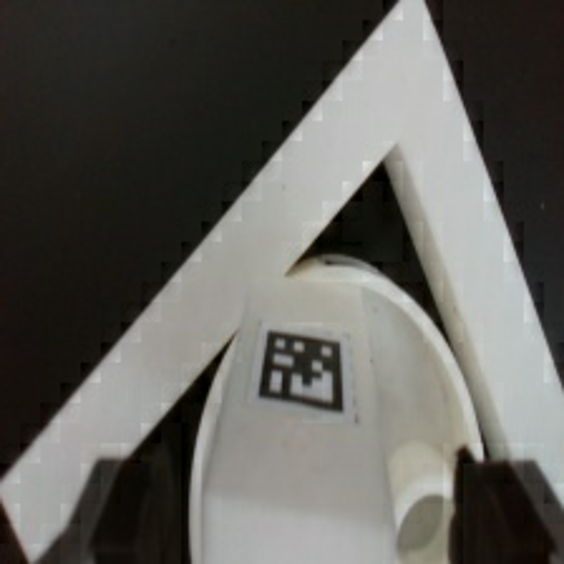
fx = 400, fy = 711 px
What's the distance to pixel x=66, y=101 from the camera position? From the lens, pixel x=66, y=101 is about 158 millimetres away.
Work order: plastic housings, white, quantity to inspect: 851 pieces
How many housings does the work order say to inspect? The work order says to inspect 851 pieces.
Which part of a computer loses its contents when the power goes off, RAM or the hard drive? The RAM
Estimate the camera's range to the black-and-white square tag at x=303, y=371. The black-and-white square tag at x=303, y=371 has a depth from the camera of 100 millimetres.
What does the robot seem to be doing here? It seems to be handling or lining up a white rounded part with a triangular frame.
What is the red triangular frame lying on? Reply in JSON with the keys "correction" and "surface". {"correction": "the triangular frame is white, not red", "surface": "a dark, nearly black surface"}
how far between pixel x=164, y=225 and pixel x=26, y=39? A string stretched from pixel x=164, y=225 to pixel x=26, y=39 would measure 68 millimetres.
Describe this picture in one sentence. A white rounded part with a printed square marker on it sits inside a white triangular frame on a dark surface, with blurry dark gripper fingers at the lower edges.
